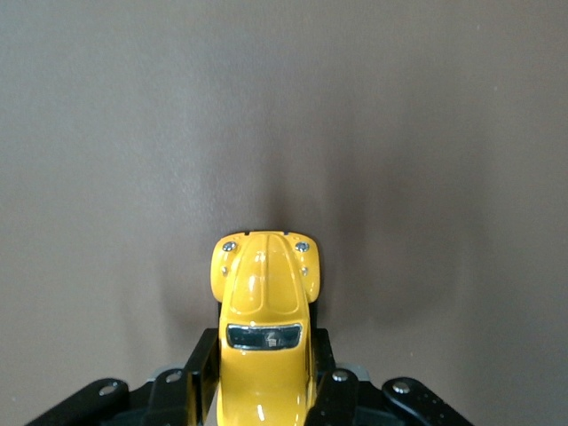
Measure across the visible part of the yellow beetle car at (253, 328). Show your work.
Actual size ~ 3.5 cm
Opposite edges: (218, 328), (310, 328)
Size in pixels = 310 - 218 = 92 px
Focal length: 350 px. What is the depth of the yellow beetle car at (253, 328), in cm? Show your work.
Distance = focal length * actual size / size in pixels = 350 * 3.5 / 92 = 13.3 cm
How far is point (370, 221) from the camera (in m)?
0.15
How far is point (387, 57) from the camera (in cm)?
14.7
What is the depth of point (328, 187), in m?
0.15
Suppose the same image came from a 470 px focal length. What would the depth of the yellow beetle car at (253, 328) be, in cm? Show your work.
Distance = focal length * actual size / size in pixels = 470 * 3.5 / 92 = 17.9 cm
